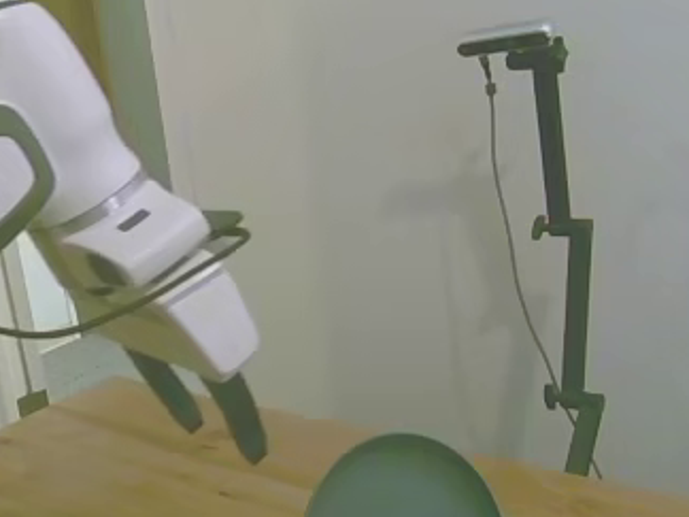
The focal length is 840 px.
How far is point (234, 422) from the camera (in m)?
0.583
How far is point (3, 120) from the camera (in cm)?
46.6
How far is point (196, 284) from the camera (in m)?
0.507
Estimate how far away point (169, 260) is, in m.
0.501
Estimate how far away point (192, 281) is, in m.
0.506
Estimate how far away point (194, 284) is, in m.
0.506
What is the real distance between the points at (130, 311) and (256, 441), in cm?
13.1
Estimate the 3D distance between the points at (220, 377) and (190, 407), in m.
0.119
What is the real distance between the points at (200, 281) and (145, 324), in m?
0.078
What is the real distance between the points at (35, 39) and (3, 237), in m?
0.118
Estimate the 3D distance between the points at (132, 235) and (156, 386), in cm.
18.8
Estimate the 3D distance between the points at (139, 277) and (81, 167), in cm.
8.0
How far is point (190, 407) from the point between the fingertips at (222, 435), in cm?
4.2
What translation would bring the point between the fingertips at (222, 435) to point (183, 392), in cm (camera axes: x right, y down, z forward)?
-3.1, -3.0, 2.3
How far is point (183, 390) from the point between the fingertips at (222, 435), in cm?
5.0
